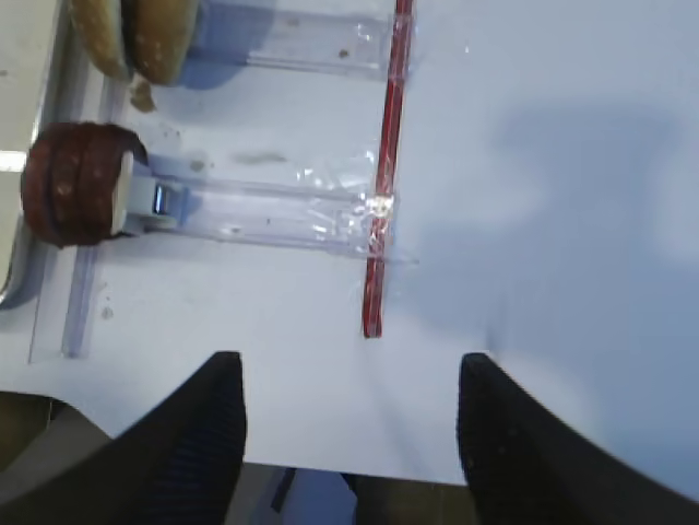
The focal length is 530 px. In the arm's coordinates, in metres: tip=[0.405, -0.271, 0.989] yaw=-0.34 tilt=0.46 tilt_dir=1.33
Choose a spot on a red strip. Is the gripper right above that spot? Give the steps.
Red strip: pixel (372, 306)
Where the gripper would land: (365, 329)
Offset right in the picture ≈ 0.004 m
Offset up in the picture ≈ 0.013 m
Picture right, in the arm's axes = (cos(yaw), sin(yaw)) = (cos(-0.34), sin(-0.34)) = (0.943, -0.333)
Picture up, in the arm's axes = (-sin(yaw), cos(yaw)) = (0.333, 0.943)
Move = offset right × picture right + offset up × picture up = 0.004 × (0.943, -0.333) + 0.013 × (0.333, 0.943) = (0.008, 0.011) m
Goal = tip + move = (0.405, -0.271) + (0.008, 0.011) = (0.413, -0.260) m
Length of the move = √(0.008² + 0.011²) = 0.014 m
Lined up (within 0.02 m)? 0.014 < 0.02, so yes
